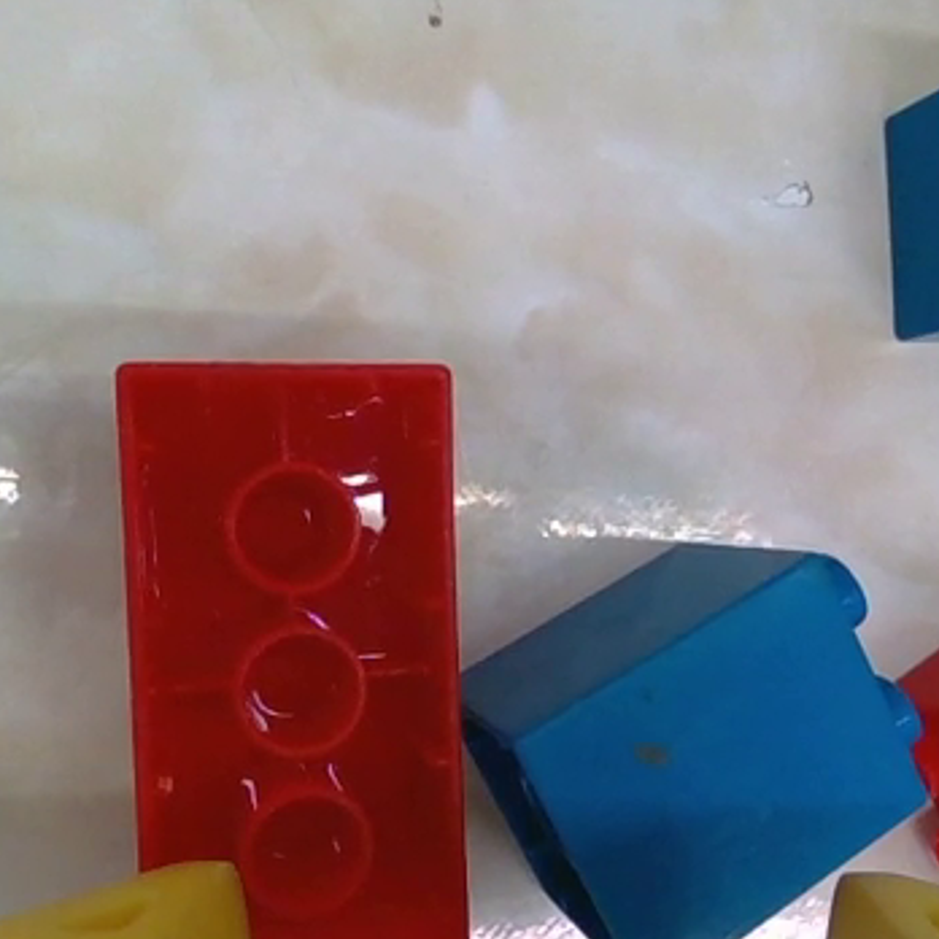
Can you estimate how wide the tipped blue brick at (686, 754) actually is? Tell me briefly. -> The tipped blue brick at (686, 754) measures 4.7 centimetres across.
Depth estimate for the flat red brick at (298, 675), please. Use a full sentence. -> Seen from the camera, the flat red brick at (298, 675) lies at a depth of 10.4 centimetres.
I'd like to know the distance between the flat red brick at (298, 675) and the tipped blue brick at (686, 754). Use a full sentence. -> The flat red brick at (298, 675) and the tipped blue brick at (686, 754) are 3.9 centimetres apart.
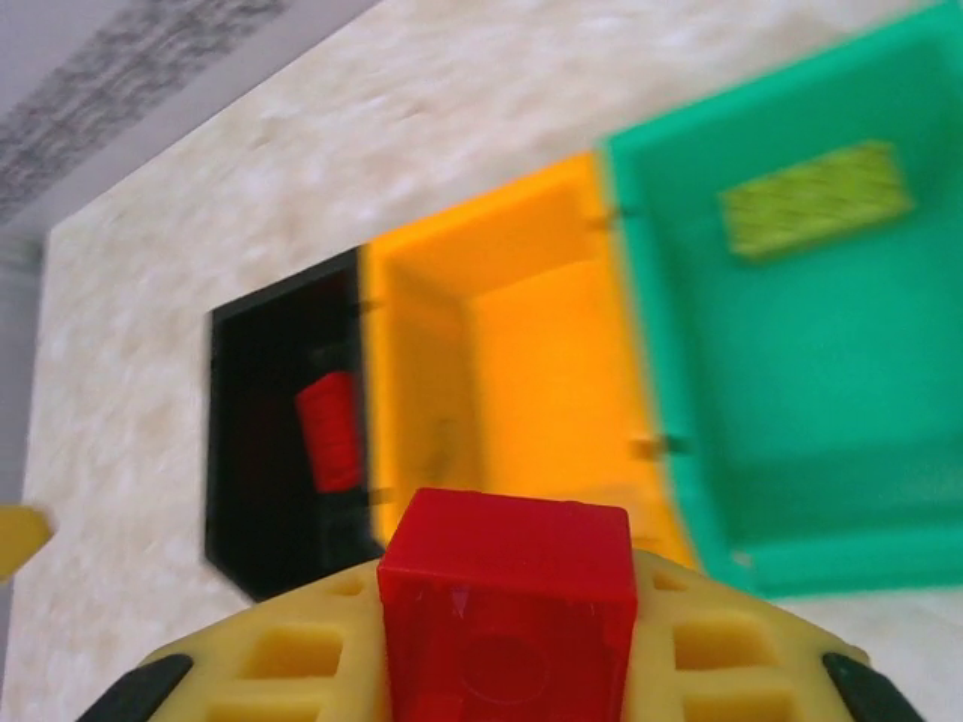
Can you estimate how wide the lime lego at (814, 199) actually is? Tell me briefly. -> The lime lego at (814, 199) measures 3.4 centimetres across.
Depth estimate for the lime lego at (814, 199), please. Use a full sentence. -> Seen from the camera, the lime lego at (814, 199) lies at a depth of 24.1 centimetres.
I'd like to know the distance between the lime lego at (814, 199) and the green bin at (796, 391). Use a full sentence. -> The lime lego at (814, 199) and the green bin are 8.0 centimetres apart.
